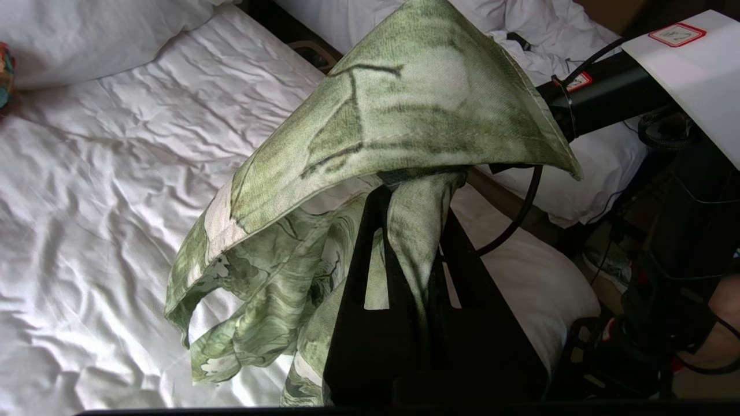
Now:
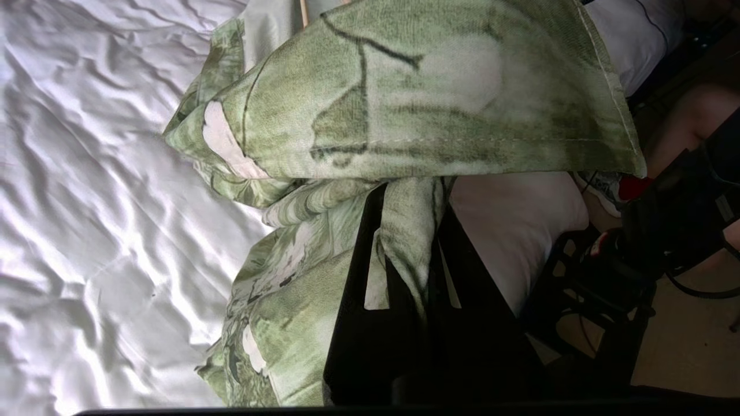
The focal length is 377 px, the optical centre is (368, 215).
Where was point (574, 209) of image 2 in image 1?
[584, 298]
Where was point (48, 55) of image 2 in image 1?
[142, 185]
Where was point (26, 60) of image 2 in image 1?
[126, 190]
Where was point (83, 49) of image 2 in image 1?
[167, 179]
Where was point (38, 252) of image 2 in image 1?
[126, 348]
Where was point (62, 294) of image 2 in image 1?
[142, 386]
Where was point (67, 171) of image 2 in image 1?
[152, 278]
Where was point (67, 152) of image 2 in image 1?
[152, 262]
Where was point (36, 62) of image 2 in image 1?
[133, 191]
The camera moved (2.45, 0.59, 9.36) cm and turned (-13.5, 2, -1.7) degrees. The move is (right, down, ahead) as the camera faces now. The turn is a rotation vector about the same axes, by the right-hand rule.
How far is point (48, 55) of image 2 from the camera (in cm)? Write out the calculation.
In image 1: (142, 185)
Lens distortion: small
With the camera's turn undone = (142, 185) rotated by (13.5, -2, 1.7) degrees = (114, 83)
Parallax in x = 114 - 48 = 66 px
Pixels from centre = 114 - 368 = -254 px
Depth = (focal length * move right - pixels from centre * move ahead) / parallax = (377 * 2.45 - (-254) * 9.36) / 66 = (923.65 - (-2377.44)) / 66 = 3301.09 / 66 = 50.0 cm
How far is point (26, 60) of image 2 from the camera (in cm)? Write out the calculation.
In image 1: (126, 190)
Lens distortion: small
With the camera's turn undone = (126, 190) rotated by (13.5, -2, 1.7) degrees = (97, 88)
Parallax in x = 97 - 26 = 71 px
Pixels from centre = 97 - 368 = -271 px
Depth = (focal length * move right - pixels from centre * move ahead) / parallax = (377 * 2.45 - (-271) * 9.36) / 71 = (923.65 - (-2536.56)) / 71 = 3460.21 / 71 = 48.7 cm
